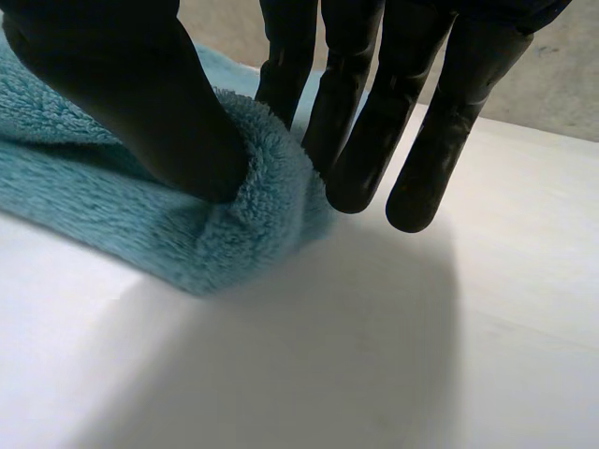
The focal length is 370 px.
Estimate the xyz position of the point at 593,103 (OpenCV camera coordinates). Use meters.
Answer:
(0.438, -0.174, 0.537)

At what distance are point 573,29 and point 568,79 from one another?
0.214ft

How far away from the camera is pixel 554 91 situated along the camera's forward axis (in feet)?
1.789

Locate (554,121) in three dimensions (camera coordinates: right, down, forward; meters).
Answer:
(0.396, -0.154, 0.560)

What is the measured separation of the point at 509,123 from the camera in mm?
563

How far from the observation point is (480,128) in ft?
1.702

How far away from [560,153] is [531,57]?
160 mm

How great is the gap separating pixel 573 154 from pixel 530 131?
0.077m

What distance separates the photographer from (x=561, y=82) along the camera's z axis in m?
0.538

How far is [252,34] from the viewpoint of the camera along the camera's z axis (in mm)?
643

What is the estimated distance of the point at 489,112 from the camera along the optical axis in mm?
582

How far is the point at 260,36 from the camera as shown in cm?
64.0

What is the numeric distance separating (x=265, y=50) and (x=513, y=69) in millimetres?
400

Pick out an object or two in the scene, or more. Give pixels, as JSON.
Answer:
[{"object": "towel", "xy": [104, 200]}]

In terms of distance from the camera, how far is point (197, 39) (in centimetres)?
67.8
